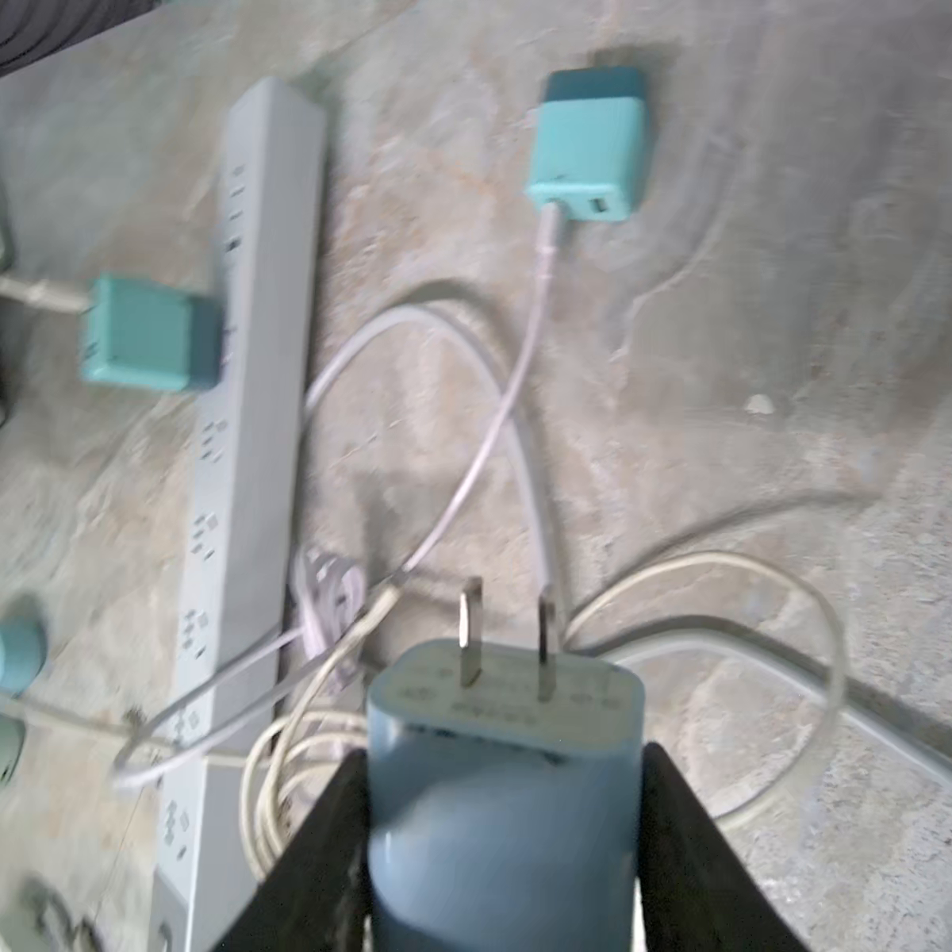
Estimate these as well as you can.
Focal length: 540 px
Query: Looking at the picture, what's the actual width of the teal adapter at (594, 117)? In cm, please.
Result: 4.3 centimeters
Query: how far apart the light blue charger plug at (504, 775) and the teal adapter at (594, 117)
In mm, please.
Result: 215 millimeters
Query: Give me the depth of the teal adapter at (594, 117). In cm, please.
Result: 20.6 centimeters
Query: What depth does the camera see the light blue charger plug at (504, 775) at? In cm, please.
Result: 7.4 centimeters
